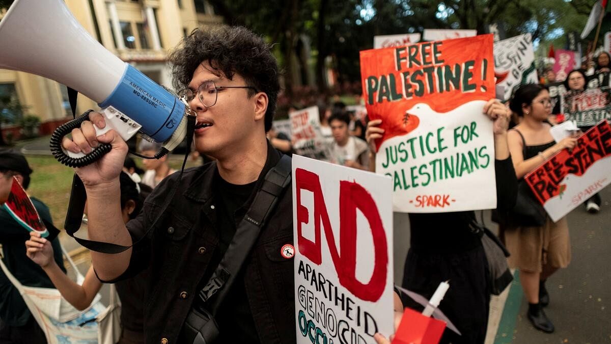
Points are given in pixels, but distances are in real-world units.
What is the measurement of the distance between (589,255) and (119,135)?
224 centimetres

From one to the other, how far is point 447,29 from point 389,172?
3266mm

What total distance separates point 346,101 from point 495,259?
25237 mm

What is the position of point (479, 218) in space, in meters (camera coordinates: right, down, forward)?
(1.91, 0.51, 4.11)

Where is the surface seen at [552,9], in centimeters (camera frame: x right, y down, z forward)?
(126, -83, 192)

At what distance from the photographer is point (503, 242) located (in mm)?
2867

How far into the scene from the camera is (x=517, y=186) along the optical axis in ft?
6.15

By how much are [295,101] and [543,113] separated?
491 inches

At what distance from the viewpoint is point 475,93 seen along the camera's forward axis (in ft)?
5.95

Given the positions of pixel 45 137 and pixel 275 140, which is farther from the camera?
pixel 45 137

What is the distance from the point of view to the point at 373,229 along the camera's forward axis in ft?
2.84

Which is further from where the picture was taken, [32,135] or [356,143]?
[32,135]

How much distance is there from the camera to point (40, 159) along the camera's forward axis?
12.5 metres

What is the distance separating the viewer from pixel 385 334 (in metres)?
0.88

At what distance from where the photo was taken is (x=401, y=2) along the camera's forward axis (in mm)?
7160

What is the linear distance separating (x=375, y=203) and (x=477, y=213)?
397cm

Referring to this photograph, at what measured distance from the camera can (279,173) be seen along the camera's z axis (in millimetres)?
1443

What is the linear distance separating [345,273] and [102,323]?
1723 mm

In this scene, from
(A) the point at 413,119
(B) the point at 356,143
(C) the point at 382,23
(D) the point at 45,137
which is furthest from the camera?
(D) the point at 45,137

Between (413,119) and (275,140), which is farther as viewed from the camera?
(275,140)

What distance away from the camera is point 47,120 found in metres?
13.2

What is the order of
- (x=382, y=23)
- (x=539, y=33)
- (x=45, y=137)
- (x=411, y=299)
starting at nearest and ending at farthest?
1. (x=411, y=299)
2. (x=539, y=33)
3. (x=382, y=23)
4. (x=45, y=137)

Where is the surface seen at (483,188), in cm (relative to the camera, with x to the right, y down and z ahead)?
(85, 8, 178)
